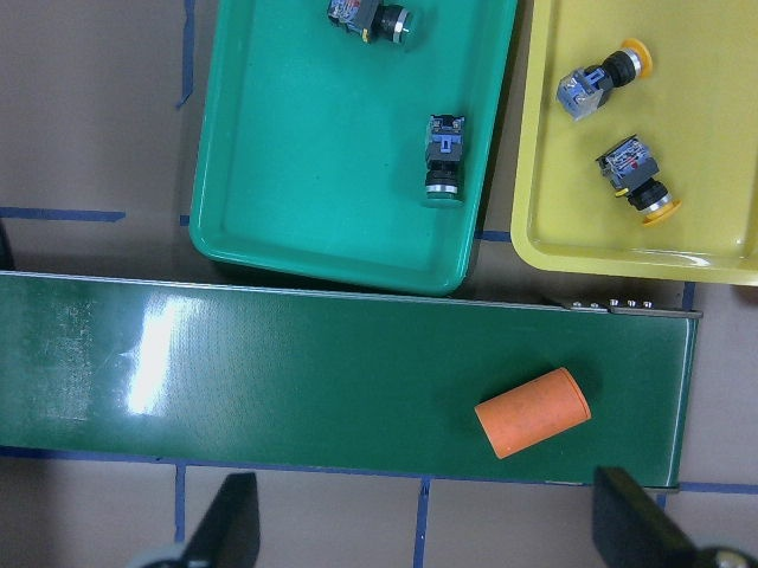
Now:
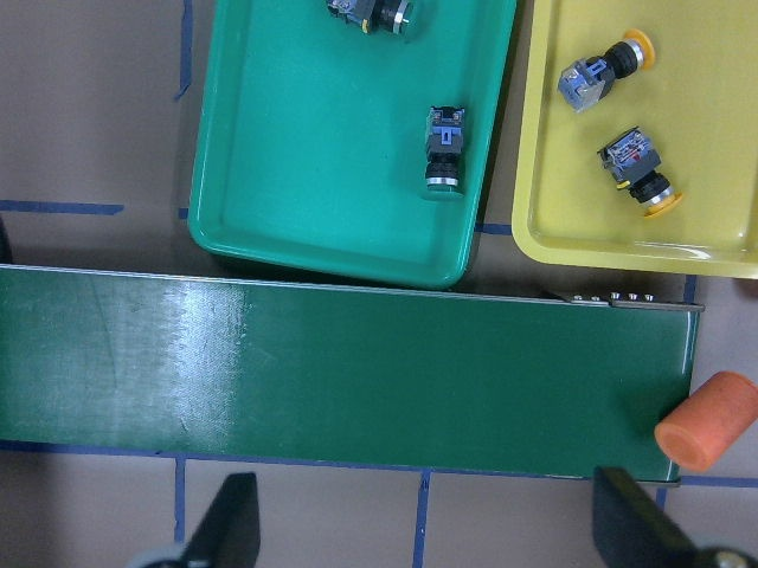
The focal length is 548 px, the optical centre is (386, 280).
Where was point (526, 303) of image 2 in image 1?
[525, 310]
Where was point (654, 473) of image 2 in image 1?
[654, 478]
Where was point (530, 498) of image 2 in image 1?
[529, 505]
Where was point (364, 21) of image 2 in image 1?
[364, 31]
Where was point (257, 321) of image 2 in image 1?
[258, 328]
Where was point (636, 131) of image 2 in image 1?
[634, 140]
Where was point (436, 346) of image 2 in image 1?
[436, 352]
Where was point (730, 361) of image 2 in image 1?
[728, 368]
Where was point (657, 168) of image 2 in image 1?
[655, 176]
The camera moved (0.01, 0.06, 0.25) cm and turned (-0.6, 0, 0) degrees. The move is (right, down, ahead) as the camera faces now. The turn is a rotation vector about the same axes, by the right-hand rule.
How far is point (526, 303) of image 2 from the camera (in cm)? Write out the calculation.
Same point in image 1: (525, 310)
Lens distortion: small
Without the rotation = (525, 310) rotated by (0.6, 0, 0) degrees = (525, 304)
Disparity in x = 525 − 526 = -1 px, too small to triangulate
Depth ≈ 45.6 cm
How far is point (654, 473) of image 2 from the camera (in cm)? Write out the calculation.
Same point in image 1: (654, 478)
Lens distortion: small
Without the rotation = (654, 478) rotated by (0.6, 0, 0) degrees = (653, 472)
Disparity in x = 653 − 654 = -1 px, too small to triangulate
Depth ≈ 47.2 cm
